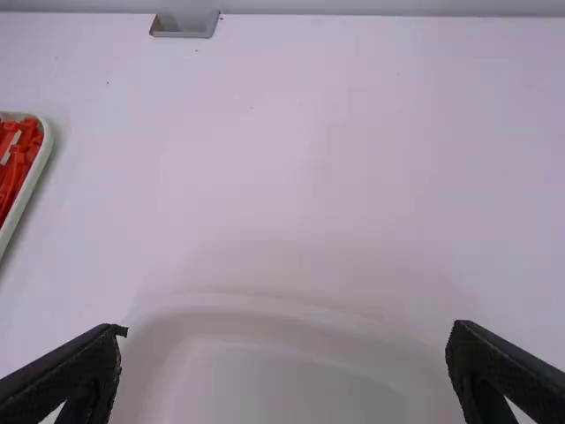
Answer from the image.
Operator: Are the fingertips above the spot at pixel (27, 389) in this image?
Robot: Yep.
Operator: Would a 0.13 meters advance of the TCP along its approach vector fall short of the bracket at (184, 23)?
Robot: yep
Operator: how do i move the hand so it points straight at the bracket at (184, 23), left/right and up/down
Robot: Shift it 0.101 meters left and 0.096 meters up.
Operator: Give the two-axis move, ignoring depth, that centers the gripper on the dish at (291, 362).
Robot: 0.004 meters right and 0.091 meters down.
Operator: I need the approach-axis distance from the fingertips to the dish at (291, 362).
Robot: 0.073 meters from the fingertips.
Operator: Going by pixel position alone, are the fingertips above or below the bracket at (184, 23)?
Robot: In the 2D image, the fingertips are below the bracket at (184, 23).
